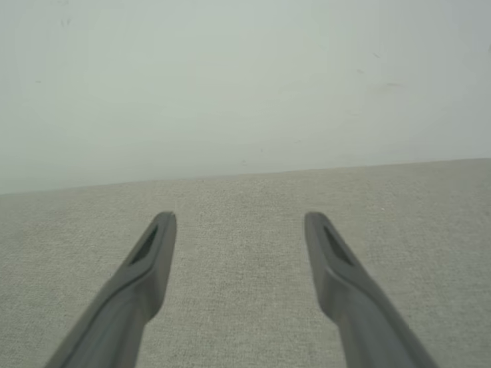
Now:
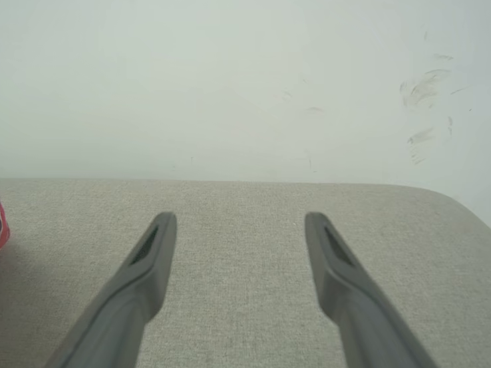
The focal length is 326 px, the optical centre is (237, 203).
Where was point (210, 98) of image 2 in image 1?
[276, 88]
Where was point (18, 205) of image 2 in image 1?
[110, 209]
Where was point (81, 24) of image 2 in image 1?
[148, 33]
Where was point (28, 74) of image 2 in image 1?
[105, 88]
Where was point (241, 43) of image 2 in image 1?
[305, 26]
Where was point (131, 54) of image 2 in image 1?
[196, 55]
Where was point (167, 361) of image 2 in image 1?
[268, 353]
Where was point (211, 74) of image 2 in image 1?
[276, 62]
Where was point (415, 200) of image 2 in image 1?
out of view
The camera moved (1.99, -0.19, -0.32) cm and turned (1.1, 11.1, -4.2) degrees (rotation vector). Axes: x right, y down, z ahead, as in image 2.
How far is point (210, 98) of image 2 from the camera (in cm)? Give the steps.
In image 1: (276, 88)
Lens distortion: small
Without the rotation = (276, 88) rotated by (-1.1, -11.1, 4.2) degrees = (221, 97)
Shift in x = 221 − 210 = 11 px
Pixels from centre = 221 − 237 = -16 px
Depth = (focal length × move right − pixels from centre × move ahead) / shift = (326 × 1.99 − (-16) × (-0.32)) / 11 = (648.74 − 5.12) / 11 = 643.62 / 11 = 58.5 cm
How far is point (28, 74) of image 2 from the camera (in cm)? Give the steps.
In image 1: (105, 88)
Lens distortion: small
Without the rotation = (105, 88) rotated by (-1.1, -11.1, 4.2) degrees = (35, 71)
Shift in x = 35 − 28 = 7 px, too small to triangulate
Depth by eye ≈ 56.3 cm
